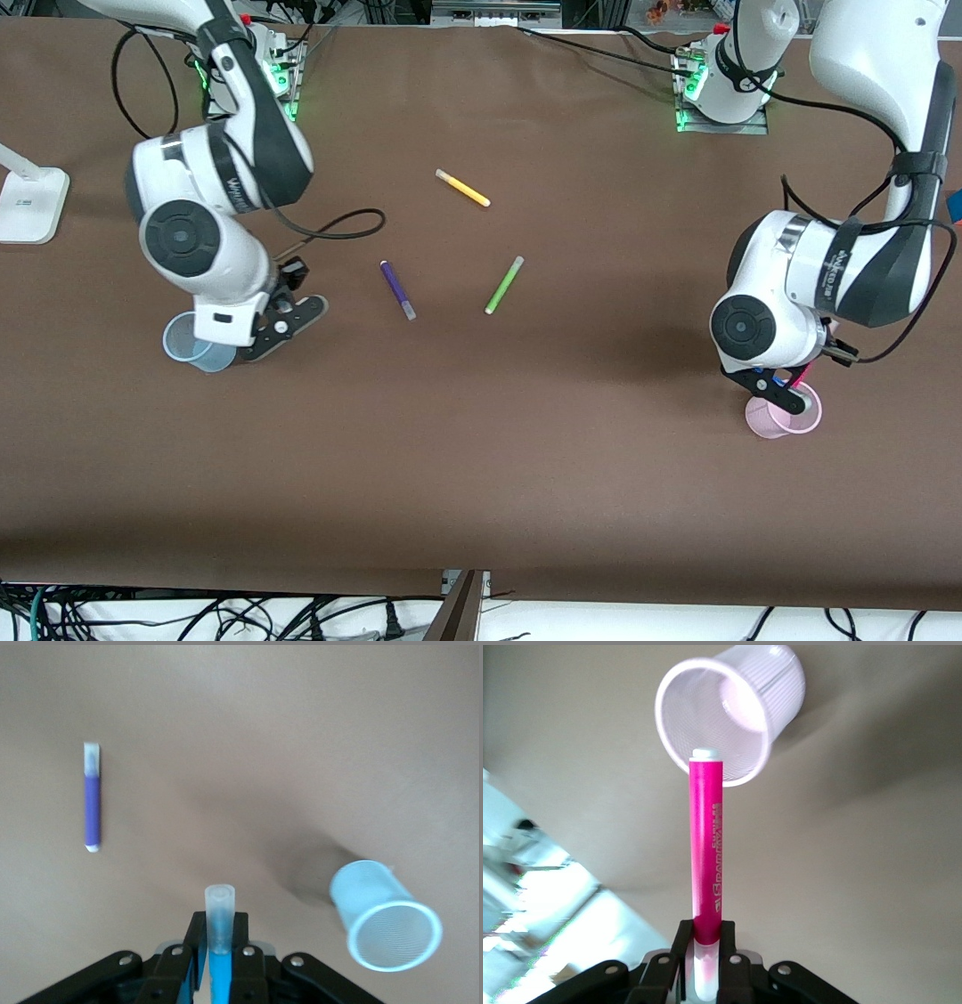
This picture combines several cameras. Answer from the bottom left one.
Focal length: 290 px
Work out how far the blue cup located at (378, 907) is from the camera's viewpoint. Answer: 11.2 in
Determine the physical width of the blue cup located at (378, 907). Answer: 3.5 in
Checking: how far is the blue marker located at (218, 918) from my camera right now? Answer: 5.7 in
